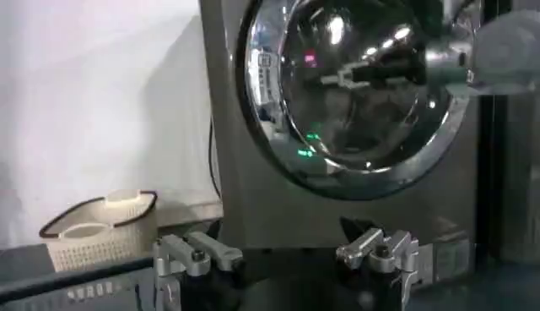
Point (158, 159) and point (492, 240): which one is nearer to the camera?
Point (492, 240).
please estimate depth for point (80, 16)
1162 mm.
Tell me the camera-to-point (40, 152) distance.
1168 mm.
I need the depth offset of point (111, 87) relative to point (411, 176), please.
605 mm.
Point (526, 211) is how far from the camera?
763 mm.
